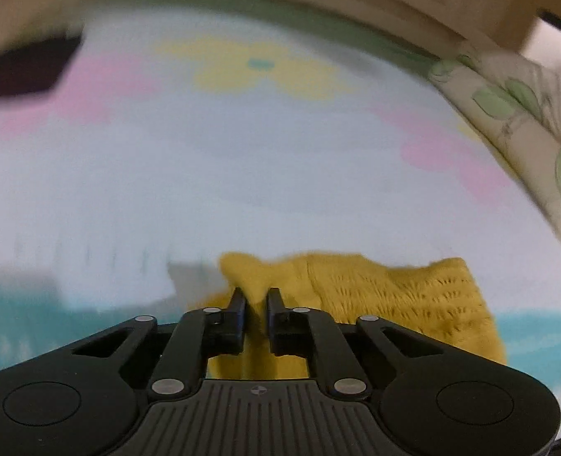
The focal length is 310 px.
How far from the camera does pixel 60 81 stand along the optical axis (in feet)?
0.918

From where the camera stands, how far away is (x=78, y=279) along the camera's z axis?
15.3 centimetres

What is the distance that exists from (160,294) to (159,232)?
4.6 cm

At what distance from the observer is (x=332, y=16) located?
2.880 feet

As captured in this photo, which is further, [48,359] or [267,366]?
[267,366]

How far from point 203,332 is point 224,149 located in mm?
216

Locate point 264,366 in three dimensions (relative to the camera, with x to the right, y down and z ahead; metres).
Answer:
(-0.007, 0.061, 0.127)

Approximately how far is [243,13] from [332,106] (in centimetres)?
46.6

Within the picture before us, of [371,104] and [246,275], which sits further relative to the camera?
[371,104]

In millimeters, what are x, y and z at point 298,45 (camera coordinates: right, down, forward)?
(44, -381, 570)

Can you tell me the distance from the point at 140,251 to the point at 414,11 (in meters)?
1.205

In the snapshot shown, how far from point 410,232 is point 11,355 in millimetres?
318

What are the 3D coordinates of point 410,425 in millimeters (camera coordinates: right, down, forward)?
(27, 40, 49)

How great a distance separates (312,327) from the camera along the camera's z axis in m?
0.092

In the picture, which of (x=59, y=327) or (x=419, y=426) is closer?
(x=419, y=426)

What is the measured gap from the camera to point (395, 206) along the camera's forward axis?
293mm

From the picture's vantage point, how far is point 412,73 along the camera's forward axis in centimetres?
73.3

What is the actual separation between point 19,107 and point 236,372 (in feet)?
1.158

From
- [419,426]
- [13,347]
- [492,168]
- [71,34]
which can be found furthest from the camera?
[492,168]

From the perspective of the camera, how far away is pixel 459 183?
38.3 cm

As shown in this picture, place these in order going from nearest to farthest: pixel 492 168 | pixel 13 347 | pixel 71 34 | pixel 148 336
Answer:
pixel 148 336
pixel 13 347
pixel 71 34
pixel 492 168

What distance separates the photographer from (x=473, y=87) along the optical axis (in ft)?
2.035

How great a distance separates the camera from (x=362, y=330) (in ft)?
0.295
